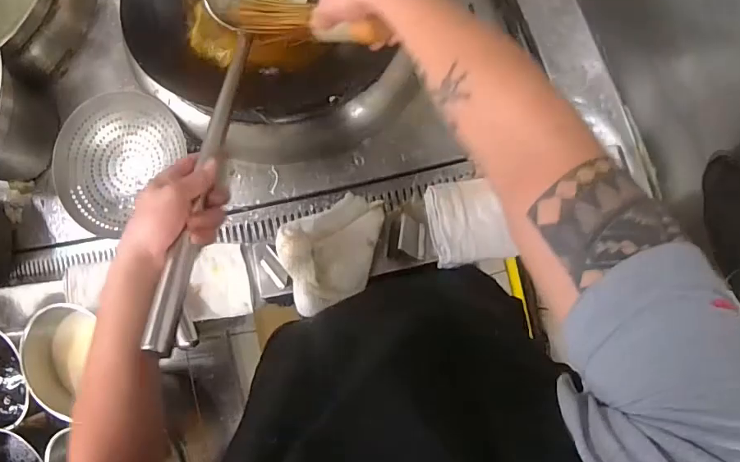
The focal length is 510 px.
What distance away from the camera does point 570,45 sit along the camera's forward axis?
0.716 m

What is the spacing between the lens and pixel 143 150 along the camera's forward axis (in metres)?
0.729

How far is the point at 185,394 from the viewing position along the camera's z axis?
1031mm

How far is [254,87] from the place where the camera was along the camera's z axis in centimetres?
67.3

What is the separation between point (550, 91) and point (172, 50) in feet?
1.787

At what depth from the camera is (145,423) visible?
386 mm

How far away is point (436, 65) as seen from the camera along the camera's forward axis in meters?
0.371

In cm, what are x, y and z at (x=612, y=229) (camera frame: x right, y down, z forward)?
(13.8, 0.4, 26.5)

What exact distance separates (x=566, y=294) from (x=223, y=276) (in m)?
0.528

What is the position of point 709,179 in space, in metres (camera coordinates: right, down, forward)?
(0.388, -0.037, 0.476)

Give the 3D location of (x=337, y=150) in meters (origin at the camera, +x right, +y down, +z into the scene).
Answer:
(-0.053, -0.129, 0.807)

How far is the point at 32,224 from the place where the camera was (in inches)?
30.21

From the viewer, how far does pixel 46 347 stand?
25.16 inches

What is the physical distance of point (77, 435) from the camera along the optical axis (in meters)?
0.360

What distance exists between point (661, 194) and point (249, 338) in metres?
1.137
